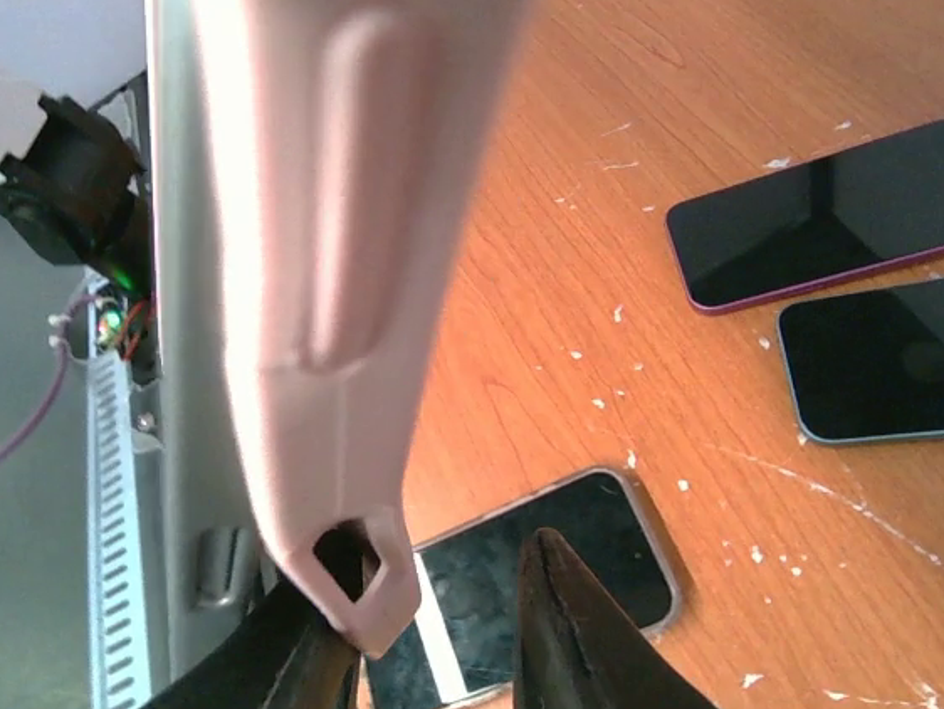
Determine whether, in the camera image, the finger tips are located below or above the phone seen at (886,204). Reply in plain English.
In the camera image, the finger tips are below the phone seen at (886,204).
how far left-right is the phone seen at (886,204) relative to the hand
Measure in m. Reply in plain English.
I'd say 0.212m to the right.
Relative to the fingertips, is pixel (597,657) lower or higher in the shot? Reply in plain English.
In the shot, pixel (597,657) appears lower than the fingertips.
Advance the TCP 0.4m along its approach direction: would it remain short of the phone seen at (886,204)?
No
